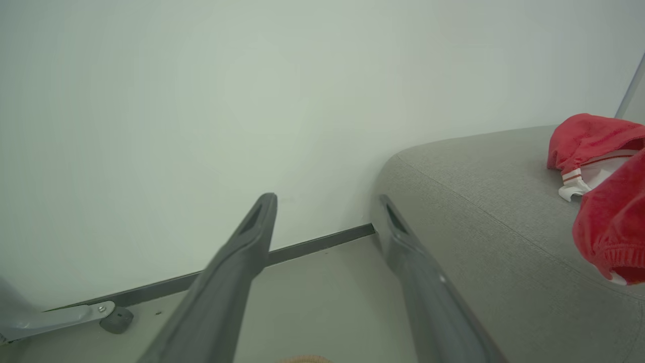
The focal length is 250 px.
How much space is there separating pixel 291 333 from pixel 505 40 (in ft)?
3.113

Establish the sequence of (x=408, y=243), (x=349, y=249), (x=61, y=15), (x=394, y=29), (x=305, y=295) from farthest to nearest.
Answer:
(x=349, y=249) > (x=305, y=295) > (x=394, y=29) > (x=61, y=15) > (x=408, y=243)

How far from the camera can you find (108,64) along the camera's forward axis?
1.248 feet

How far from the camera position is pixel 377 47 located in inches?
21.23

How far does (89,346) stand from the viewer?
51.6cm

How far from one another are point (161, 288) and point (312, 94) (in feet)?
2.018

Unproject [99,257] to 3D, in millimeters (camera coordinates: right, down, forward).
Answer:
(-495, 141, 523)

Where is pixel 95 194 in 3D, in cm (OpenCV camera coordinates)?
(-44.5, 0.2, 46.3)

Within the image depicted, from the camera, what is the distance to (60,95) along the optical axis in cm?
37.3

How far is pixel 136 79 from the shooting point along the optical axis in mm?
406

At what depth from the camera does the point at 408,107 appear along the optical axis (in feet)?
2.138

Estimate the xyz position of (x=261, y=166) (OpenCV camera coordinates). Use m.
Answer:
(-0.144, -0.065, 0.575)

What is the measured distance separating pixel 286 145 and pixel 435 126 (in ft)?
1.473

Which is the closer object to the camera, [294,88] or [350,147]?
[294,88]

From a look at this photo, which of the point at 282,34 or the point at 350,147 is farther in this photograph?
the point at 350,147

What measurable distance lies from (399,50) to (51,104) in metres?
0.679

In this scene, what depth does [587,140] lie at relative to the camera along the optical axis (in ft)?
1.274

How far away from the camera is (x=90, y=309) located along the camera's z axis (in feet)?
1.722

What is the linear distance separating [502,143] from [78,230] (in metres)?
0.985

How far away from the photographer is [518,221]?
15.03 inches

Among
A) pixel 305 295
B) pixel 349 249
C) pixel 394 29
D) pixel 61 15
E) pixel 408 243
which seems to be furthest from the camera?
pixel 349 249

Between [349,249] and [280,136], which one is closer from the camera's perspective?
[280,136]

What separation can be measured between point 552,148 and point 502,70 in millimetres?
389
